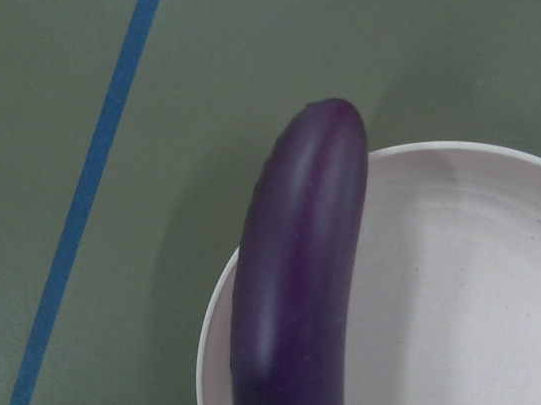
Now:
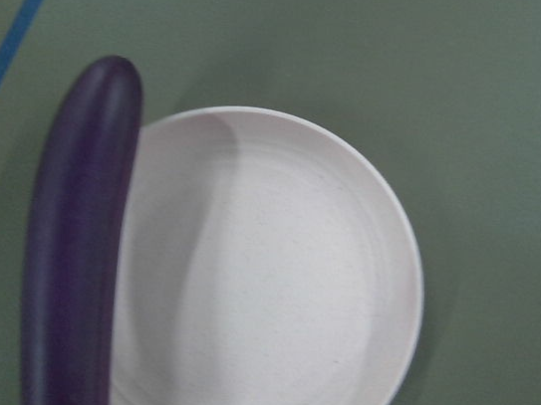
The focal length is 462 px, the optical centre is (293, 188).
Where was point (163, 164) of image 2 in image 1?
hidden
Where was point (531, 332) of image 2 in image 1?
out of view
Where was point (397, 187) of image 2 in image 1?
out of view
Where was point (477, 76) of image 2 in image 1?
out of view
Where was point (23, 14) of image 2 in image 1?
[136, 30]
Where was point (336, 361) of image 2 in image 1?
out of view
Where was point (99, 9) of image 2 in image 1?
[227, 14]
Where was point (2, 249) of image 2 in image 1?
[142, 317]
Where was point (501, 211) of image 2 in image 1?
out of view
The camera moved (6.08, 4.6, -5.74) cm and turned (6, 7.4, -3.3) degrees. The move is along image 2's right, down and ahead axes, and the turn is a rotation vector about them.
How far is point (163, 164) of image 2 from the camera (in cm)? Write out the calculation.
Match in image 1: hidden, so can't triangulate
Depth ≈ 25.5 cm
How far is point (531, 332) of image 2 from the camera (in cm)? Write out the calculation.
Match in image 1: out of view, so can't triangulate
Depth ≈ 26.7 cm
